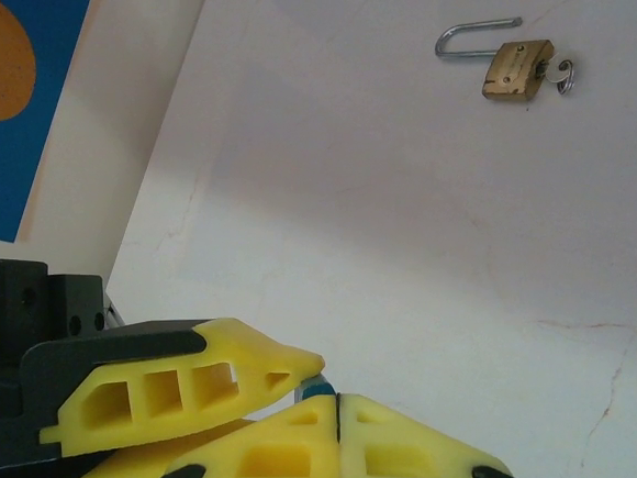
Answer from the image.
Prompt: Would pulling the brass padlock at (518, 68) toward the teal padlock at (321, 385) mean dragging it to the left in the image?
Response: Yes

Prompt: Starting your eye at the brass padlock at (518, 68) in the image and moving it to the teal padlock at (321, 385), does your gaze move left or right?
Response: Left

